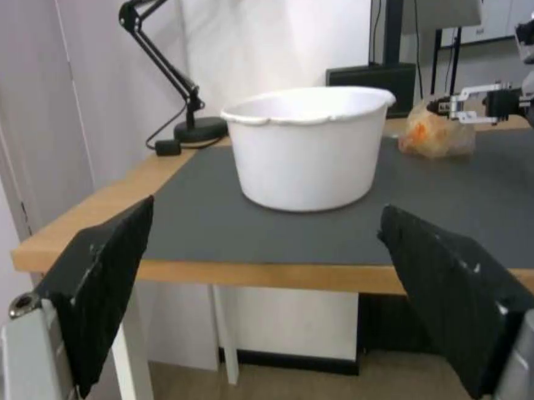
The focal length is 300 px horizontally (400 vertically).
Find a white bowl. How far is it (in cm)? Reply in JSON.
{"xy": [305, 142], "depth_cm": 34.4}
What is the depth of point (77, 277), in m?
0.082
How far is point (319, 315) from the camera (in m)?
1.123
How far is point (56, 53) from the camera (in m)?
0.940
